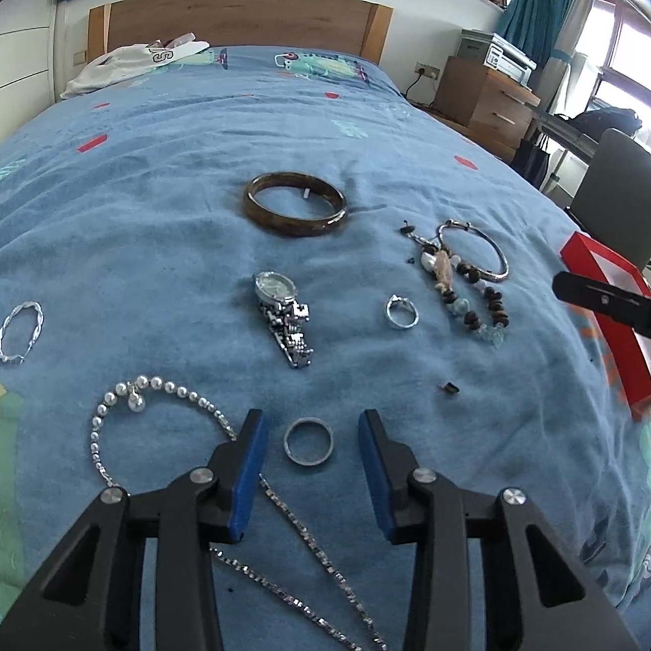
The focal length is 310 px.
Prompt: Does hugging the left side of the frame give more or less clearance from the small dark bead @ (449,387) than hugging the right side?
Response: More.

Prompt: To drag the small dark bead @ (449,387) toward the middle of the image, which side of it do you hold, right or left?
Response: Left.

